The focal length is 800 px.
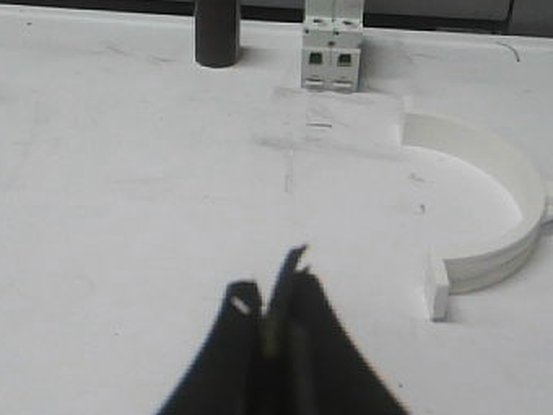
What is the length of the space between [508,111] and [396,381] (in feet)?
0.734

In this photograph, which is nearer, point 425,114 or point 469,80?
point 425,114

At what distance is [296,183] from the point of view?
415 millimetres

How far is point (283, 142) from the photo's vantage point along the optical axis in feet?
1.457

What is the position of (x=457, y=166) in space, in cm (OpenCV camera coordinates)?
(9.7, -2.2, 43.3)

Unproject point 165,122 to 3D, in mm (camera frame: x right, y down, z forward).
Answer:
(-64, -48, 455)

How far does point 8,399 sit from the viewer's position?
0.304m

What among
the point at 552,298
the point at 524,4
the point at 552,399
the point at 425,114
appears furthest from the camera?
the point at 524,4

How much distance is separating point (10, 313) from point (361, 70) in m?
0.274

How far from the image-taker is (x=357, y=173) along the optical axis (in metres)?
0.424

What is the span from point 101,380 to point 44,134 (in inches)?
6.95

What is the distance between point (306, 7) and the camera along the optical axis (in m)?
0.468

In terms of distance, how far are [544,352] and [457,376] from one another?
0.039 metres

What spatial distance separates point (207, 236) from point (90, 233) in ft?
0.180

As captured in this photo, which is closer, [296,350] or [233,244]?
[296,350]

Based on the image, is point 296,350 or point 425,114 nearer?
point 296,350

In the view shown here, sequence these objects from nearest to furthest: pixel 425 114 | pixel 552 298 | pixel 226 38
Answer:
pixel 552 298
pixel 425 114
pixel 226 38

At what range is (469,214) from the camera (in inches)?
15.82

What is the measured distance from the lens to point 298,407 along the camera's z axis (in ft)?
0.277

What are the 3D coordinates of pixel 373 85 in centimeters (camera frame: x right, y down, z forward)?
(6.1, -7.6, 49.7)

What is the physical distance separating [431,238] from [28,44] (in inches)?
11.84

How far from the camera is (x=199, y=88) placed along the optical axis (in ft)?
1.594

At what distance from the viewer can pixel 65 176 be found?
411 mm
